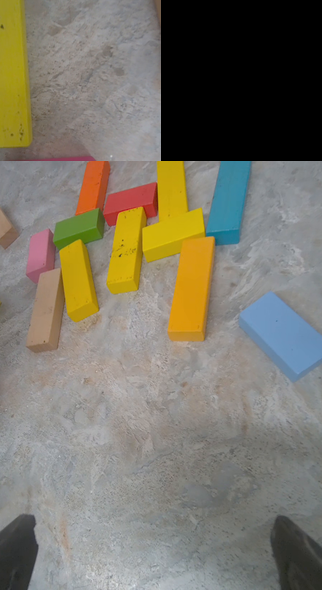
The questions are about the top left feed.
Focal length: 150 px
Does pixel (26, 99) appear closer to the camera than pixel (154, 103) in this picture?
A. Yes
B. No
A.
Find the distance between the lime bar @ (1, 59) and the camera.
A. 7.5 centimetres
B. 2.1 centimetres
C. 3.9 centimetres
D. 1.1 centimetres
A.
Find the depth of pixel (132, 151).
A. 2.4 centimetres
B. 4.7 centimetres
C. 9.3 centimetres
C.
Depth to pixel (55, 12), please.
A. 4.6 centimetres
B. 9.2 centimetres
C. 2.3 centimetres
B.
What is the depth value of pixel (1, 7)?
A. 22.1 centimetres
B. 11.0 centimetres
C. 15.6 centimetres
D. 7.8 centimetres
D.
